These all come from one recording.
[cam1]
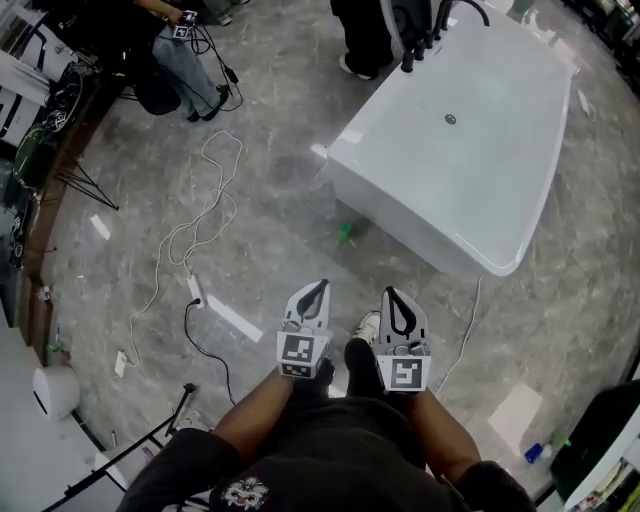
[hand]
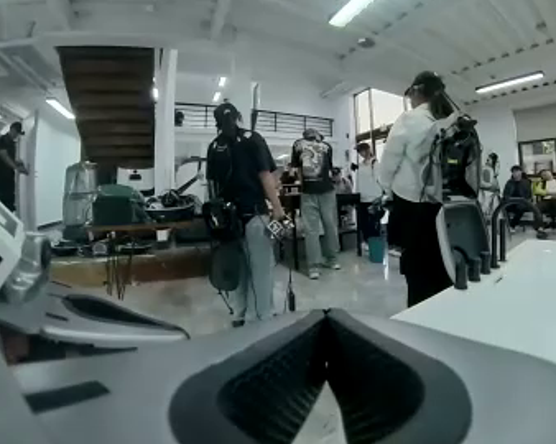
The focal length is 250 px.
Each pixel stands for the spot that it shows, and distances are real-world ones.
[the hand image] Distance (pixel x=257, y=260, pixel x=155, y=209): 2.4 ft.
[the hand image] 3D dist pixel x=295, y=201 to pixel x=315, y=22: 7.2 ft.
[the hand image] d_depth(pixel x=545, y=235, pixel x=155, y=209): 3.2 ft.
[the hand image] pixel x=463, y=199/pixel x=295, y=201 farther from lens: Pixel x=295, y=201.
